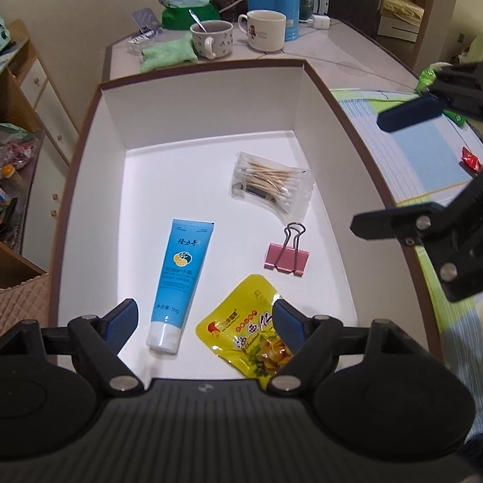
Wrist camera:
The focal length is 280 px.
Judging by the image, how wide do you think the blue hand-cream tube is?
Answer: I'd estimate 1.4 inches.
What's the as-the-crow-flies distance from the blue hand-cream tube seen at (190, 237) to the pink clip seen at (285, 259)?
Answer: My estimate is 4.0 inches.
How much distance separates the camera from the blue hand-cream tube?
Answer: The camera is 11.7 inches from the blue hand-cream tube.
